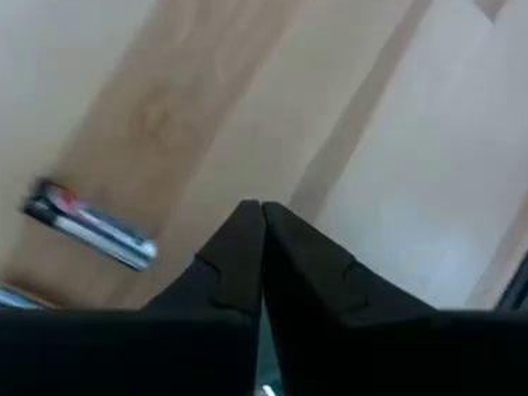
the black-and-copper battery at [54, 205] - width: 1.2cm
the black-and-copper battery at [54, 205] depth value: 15.8cm
object length the black-and-copper battery at [54, 205]: 5.0cm
